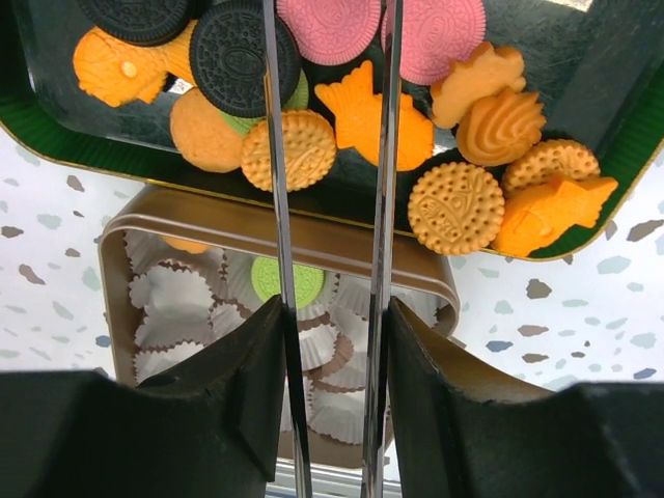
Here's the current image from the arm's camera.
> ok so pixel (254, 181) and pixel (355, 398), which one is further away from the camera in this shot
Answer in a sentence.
Pixel (355, 398) lies farther out.
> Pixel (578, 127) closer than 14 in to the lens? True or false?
true
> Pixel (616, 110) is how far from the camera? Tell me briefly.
Maybe 7.8 in.
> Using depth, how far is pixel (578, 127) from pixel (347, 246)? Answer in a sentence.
I get 5.2 in.
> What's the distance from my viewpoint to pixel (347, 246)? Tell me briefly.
8.1 in from the camera.
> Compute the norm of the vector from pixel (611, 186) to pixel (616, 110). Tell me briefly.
About 1.5 in, straight-line.
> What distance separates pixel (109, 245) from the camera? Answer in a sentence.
Pixel (109, 245) sits about 7.9 in away.
